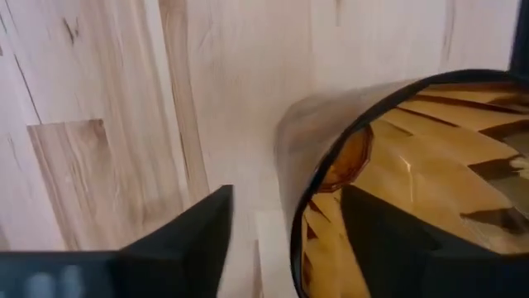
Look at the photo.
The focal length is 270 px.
In the tool frame, the amber cup located at column 389, row 149 is offset from the fingertips by 5 cm to the right, 1 cm up and 3 cm forward.
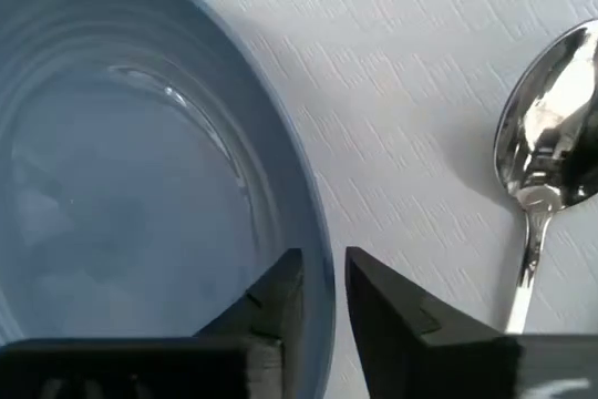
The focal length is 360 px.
In the tool frame, the spoon located at column 553, row 123 is offset from the fingertips by 7 cm to the right, 4 cm up and 1 cm forward.
